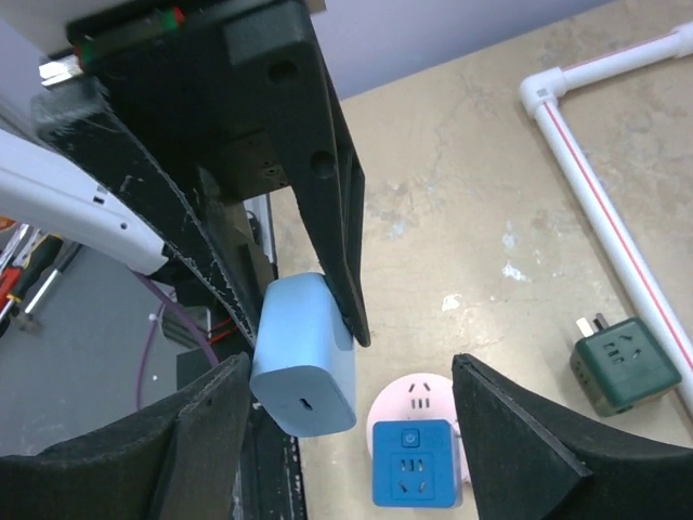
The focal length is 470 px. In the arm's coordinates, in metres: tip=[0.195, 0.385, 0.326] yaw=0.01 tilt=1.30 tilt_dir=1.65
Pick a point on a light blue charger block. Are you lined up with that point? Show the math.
Light blue charger block: at (304, 363)
Spot straight below the gripper: (438, 441)
Error right in the image ≈ -0.013 m
Error up in the image ≈ -0.005 m (measured in the arm's xy plane; from this camera angle, the point appears above the landing spot)
Image right, in the arm's axes = (cos(yaw), sin(yaw)) = (cos(0.01), sin(0.01)) = (1.000, 0.010)
Image up, in the arm's axes = (-sin(yaw), cos(yaw)) = (-0.010, 1.000)
Move = error right × image right + error up × image up = -0.013 × (1.000, 0.010) + (-0.005) × (-0.010, 1.000) = (-0.013, -0.005) m
Target = tip + move = (0.195, 0.385) + (-0.013, -0.005) = (0.182, 0.380) m
Distance to move = √((-0.013)² + (-0.005)²) = 0.014 m
Lined up (within 0.02 m)? 0.014 < 0.02, so yes
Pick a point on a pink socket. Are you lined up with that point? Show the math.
Pink socket: at (416, 398)
Spot straight below the gripper: (438, 441)
Error right in the image ≈ -0.024 m
Error up in the image ≈ 0.045 m
Image right, in the arm's axes = (cos(yaw), sin(yaw)) = (cos(0.01), sin(0.01)) = (1.000, 0.010)
Image up, in the arm's axes = (-sin(yaw), cos(yaw)) = (-0.010, 1.000)
Move = error right × image right + error up × image up = -0.024 × (1.000, 0.010) + 0.045 × (-0.010, 1.000) = (-0.024, 0.045) m
Target = tip + move = (0.195, 0.385) + (-0.024, 0.045) = (0.171, 0.430) m
Distance to move = √((-0.024)² + 0.045²) = 0.051 m
Lined up (within 0.02 m)? 0.051 ≥ 0.02, so no
